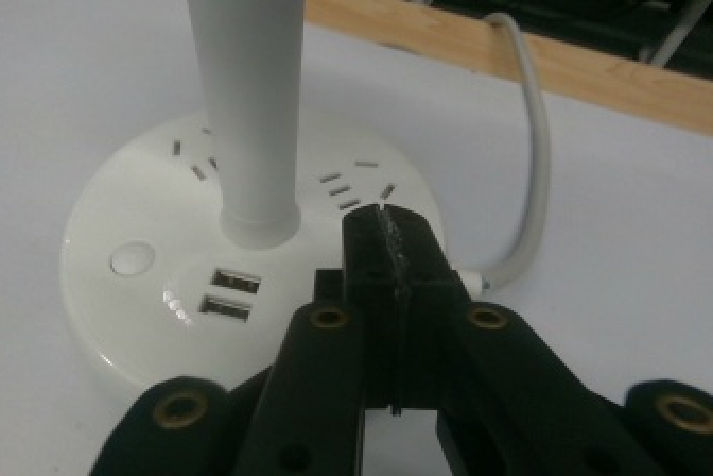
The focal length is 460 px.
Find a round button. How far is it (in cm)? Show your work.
Position in the image: (134, 256)
Edges: (111, 259), (153, 259)
Size in the image = 153 - 111 = 42 px
True size ≈ 1.2 cm
Distance = focal length * true size / size in the image = 460 * 1.2 / 42 = 13.1 cm
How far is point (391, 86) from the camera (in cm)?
24.3
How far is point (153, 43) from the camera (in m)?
0.245
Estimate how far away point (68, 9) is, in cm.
25.9
